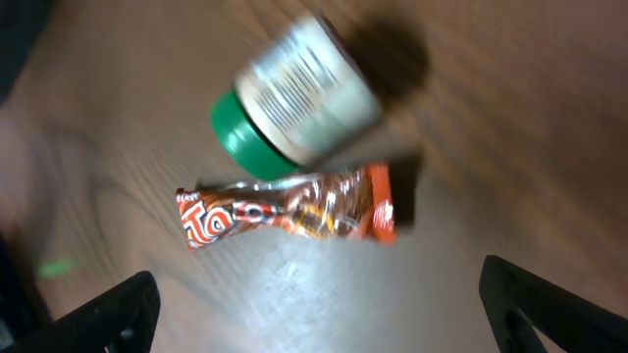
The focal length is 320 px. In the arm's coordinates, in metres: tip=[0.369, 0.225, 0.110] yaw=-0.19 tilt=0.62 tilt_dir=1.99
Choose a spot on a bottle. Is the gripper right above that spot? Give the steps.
Bottle: at (299, 103)
Going straight down, the gripper lands at: (378, 243)
Gap right in the image ≈ -0.029 m
Gap up in the image ≈ 0.075 m
Image right, in the arm's axes = (cos(yaw), sin(yaw)) = (cos(-0.19), sin(-0.19)) = (0.982, -0.189)
Image up, in the arm's axes = (-sin(yaw), cos(yaw)) = (0.189, 0.982)
Move = gap right × image right + gap up × image up = -0.029 × (0.982, -0.189) + 0.075 × (0.189, 0.982) = (-0.014, 0.079) m
Goal = tip + move = (0.369, 0.225) + (-0.014, 0.079) = (0.355, 0.304) m
Length of the move = √((-0.014)² + 0.079²) = 0.080 m
Lined up (within 0.02 m)? 0.080 ≥ 0.02, so no
